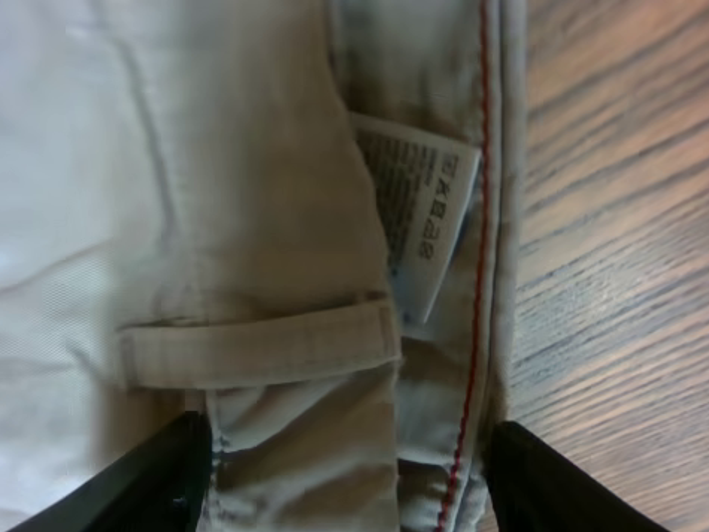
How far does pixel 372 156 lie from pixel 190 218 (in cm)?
3.9

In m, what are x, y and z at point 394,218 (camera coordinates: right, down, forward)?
(0.008, -0.010, 0.100)

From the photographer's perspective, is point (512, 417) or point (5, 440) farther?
point (512, 417)

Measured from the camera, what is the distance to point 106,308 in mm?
111

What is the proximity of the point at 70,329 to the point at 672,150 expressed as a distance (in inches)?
5.93

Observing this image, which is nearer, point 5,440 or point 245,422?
point 245,422

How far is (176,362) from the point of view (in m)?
0.100

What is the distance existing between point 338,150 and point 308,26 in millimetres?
24

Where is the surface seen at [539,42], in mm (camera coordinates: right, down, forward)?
(41, -50, 108)

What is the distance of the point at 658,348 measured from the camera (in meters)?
0.141

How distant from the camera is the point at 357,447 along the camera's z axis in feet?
0.324

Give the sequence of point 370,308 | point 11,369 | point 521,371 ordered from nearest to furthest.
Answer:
point 370,308
point 11,369
point 521,371

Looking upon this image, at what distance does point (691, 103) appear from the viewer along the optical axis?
0.363 feet

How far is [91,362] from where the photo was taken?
0.115 metres

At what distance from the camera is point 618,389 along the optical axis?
0.485 feet

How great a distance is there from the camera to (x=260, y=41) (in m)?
0.091

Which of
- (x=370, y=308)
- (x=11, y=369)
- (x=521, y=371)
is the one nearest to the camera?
(x=370, y=308)

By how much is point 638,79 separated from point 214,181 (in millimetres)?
97

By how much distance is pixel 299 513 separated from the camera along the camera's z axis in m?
0.101

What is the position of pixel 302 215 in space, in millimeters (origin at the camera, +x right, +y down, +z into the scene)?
(-10, -10, 96)

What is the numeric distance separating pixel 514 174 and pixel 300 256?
0.157 ft

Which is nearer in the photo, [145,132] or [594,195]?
[145,132]

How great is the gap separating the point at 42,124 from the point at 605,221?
0.445ft
